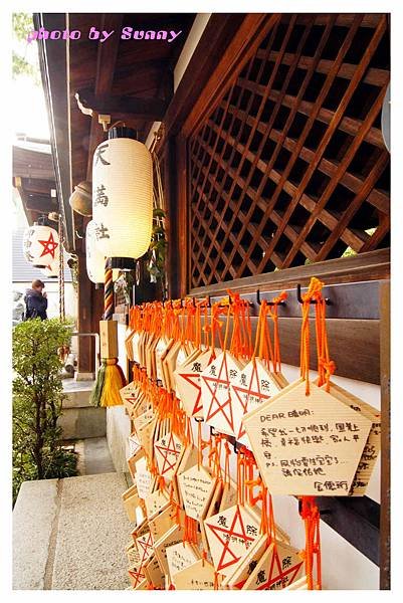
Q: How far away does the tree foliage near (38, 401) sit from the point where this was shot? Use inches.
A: 178.3 inches.
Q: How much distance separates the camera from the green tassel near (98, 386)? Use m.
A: 2.727 meters.
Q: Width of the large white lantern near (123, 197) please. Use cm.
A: 22.6 centimeters.
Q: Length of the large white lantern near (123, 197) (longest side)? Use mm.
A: 537 millimeters.
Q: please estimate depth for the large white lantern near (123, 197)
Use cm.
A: 223.6 centimeters.
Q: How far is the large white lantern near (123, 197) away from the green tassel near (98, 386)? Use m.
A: 0.940 meters.
